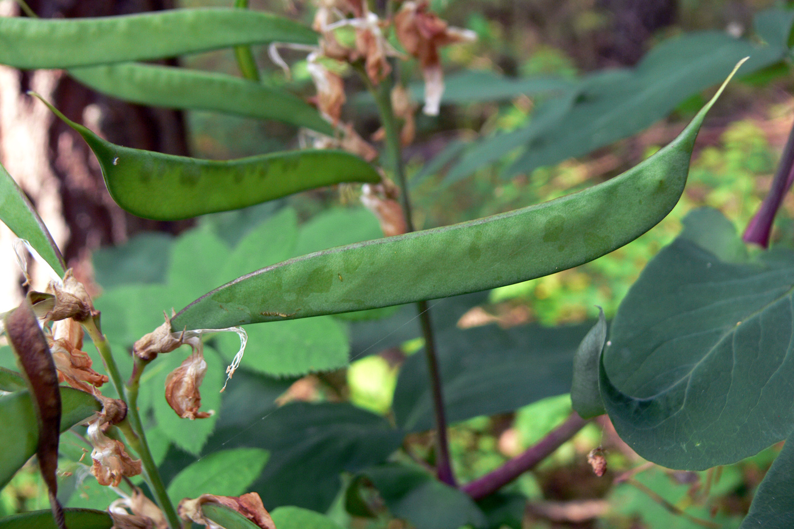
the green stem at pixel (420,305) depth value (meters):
0.094
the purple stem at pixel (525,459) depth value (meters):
0.099
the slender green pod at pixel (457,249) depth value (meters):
0.059
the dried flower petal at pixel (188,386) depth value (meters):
0.061
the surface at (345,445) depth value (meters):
0.104
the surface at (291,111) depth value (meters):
0.092
